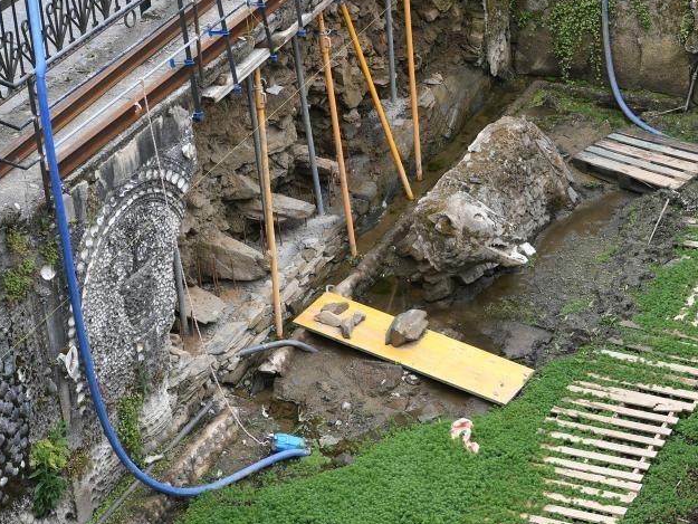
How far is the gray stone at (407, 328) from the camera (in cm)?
1038.3
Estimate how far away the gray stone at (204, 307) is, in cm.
1018.0
